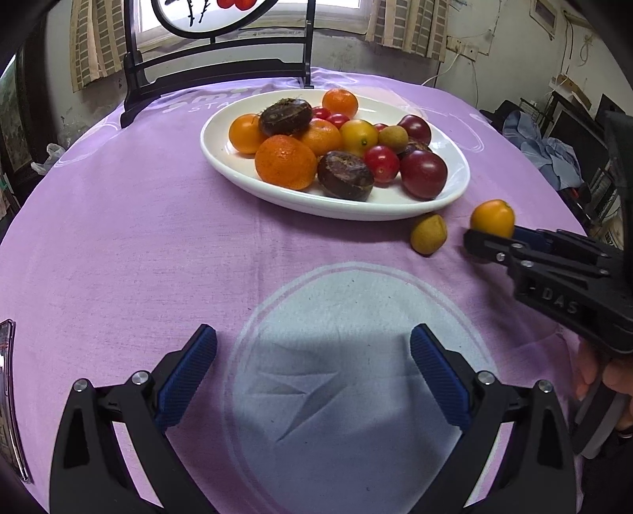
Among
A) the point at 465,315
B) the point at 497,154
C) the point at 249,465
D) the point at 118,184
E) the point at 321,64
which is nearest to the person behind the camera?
the point at 249,465

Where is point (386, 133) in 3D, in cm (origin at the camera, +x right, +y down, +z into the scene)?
(6.1, -10.5, 17.6)

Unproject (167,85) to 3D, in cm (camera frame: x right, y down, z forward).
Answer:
(-28.1, -33.9, 31.5)

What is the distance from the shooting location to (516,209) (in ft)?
0.679

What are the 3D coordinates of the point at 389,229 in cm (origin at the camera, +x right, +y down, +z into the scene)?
(5.5, -2.2, 16.9)

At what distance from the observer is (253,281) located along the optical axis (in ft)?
0.452

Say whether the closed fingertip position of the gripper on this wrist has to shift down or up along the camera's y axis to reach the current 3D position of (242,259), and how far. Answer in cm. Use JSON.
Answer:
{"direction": "up", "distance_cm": 3.5}

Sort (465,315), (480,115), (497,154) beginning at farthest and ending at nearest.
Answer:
(480,115) > (497,154) > (465,315)

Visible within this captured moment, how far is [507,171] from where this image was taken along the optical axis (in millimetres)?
258

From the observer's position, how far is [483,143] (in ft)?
0.977

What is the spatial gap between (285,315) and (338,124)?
0.186m

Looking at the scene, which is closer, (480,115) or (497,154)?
(497,154)

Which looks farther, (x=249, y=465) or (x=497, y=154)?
(x=497, y=154)

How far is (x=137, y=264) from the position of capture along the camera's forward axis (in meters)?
0.136

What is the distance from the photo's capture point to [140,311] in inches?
4.66

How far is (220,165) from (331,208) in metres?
0.078

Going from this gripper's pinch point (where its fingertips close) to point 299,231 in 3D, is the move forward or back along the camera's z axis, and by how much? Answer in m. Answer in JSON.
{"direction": "forward", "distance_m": 0.030}

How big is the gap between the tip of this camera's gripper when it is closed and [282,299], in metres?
0.022

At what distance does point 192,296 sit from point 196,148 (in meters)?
0.177

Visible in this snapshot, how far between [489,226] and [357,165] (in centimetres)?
10.3

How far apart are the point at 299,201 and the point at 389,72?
111.4 cm

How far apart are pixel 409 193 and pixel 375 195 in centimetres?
3.3

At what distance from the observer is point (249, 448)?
3.34 inches

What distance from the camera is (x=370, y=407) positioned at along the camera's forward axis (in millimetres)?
101

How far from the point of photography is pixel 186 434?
84 millimetres

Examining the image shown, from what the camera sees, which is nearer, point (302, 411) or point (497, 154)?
point (302, 411)

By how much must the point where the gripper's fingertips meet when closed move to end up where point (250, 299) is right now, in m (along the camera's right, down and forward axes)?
(-0.035, -0.013, 0.000)
